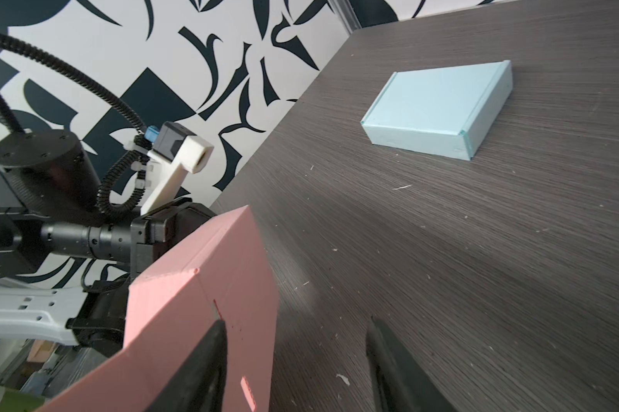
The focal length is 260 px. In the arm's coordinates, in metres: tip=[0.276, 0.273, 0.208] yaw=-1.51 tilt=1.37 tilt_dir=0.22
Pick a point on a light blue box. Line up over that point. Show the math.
Light blue box: pixel (432, 111)
Going straight down, the gripper lands: below the picture
Offset right in the picture ~ 0.106 m
Offset up in the picture ~ 0.254 m
Picture right, in the arm's axes = (cos(yaw), sin(yaw)) = (cos(-1.51), sin(-1.51)) = (0.061, -0.998)
Picture up, in the arm's axes = (-sin(yaw), cos(yaw)) = (0.998, 0.061)
Move = offset right * picture right + offset up * picture up = 0.106 * (0.061, -0.998) + 0.254 * (0.998, 0.061) = (0.260, -0.090) m
Goal = tip + move = (0.276, 0.273) + (0.260, -0.090) = (0.536, 0.183) m
Length of the move = sqrt(0.260**2 + (-0.090)**2) = 0.275 m
Lined up already (within 0.02 m)? 0.275 >= 0.02, so no
